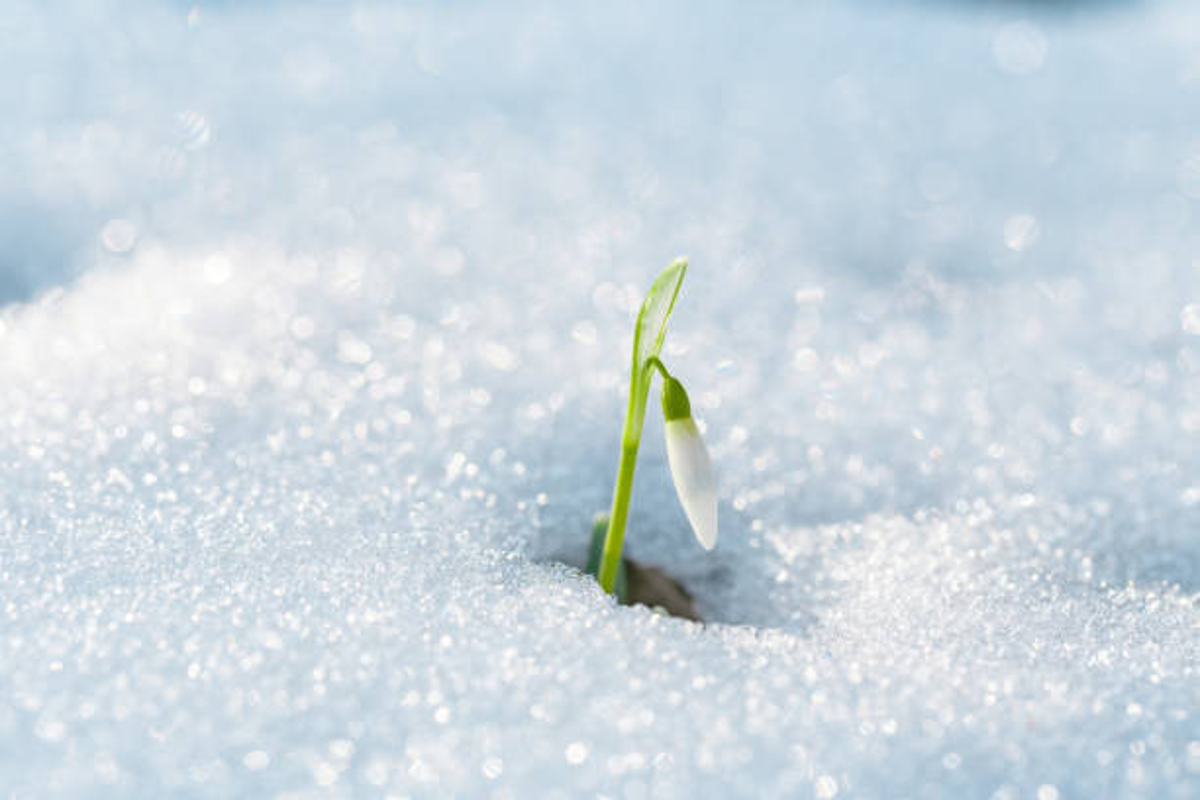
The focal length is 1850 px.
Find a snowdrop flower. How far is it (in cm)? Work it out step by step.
Position in the image: (689, 463)
Edge pixels: (669, 377), (710, 548)
Apparent size = √((710 − 669)² + (548 − 377)²) = 176 px
Real size ≈ 2.7 cm
Depth = focal length × real size / apparent size = 1850 × 2.7 / 176 = 28.4 cm
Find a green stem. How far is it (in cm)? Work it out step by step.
Position in the image: (618, 512)
Edge pixels: (606, 591), (628, 420)
Apparent size = √((628 − 606)² + (591 − 420)²) = 172 px
Real size ≈ 2.8 cm
Depth = focal length × real size / apparent size = 1850 × 2.8 / 172 = 30.1 cm
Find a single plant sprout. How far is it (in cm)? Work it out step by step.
Position in the image: (679, 442)
Edge pixels: (624, 599), (675, 261)
Apparent size = √((675 − 624)² + (599 − 261)²) = 342 px
Real size ≈ 5.4 cm
Depth = focal length × real size / apparent size = 1850 × 5.4 / 342 = 29.2 cm
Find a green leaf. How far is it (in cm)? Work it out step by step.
Position in the image: (651, 340)
Edge pixels: (626, 436), (675, 259)
Apparent size = √((675 − 626)² + (436 − 259)²) = 184 px
Real size ≈ 2.9 cm
Depth = focal length × real size / apparent size = 1850 × 2.9 / 184 = 29.2 cm
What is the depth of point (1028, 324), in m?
0.402
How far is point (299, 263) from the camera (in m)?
0.407
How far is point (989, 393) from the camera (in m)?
0.374
